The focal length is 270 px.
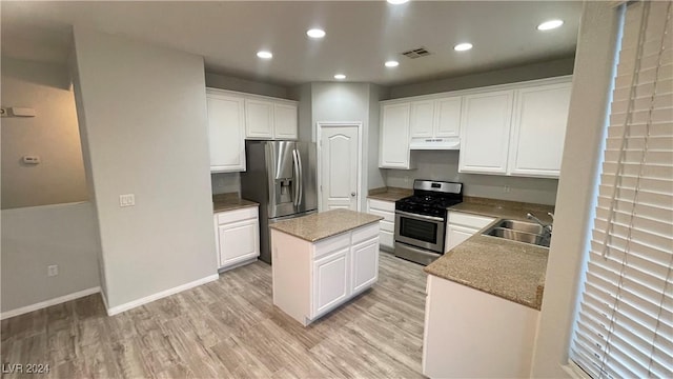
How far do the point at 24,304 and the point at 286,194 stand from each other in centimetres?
294

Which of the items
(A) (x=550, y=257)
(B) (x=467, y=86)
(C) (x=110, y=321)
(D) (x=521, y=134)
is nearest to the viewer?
(A) (x=550, y=257)

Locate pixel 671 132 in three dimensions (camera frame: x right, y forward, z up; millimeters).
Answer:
(1002, 820, 171)

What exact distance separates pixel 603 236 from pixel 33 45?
4649mm

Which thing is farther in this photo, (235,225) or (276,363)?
(235,225)

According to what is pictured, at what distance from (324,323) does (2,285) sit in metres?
3.17

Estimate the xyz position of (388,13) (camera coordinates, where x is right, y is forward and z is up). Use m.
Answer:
(0.40, 2.09, 1.34)

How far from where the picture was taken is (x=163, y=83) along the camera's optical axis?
2.87 meters

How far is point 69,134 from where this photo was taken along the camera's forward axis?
11.7ft

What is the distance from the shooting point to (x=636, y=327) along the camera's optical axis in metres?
0.91

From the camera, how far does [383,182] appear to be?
4934 mm

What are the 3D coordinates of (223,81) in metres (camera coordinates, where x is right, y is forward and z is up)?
(-1.64, 3.98, 1.57)

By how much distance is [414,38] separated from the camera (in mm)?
2570

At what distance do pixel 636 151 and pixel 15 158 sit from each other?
5333mm

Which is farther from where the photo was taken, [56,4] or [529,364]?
[56,4]

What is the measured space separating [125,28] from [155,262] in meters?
2.28

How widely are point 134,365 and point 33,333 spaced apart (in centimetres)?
123

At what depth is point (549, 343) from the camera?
1205mm

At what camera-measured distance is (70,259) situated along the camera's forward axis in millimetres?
3021

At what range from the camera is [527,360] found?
145 centimetres

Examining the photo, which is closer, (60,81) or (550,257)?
(550,257)

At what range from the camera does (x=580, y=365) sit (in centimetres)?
110

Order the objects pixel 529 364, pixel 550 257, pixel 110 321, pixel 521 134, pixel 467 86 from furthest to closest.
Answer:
pixel 467 86 → pixel 521 134 → pixel 110 321 → pixel 529 364 → pixel 550 257
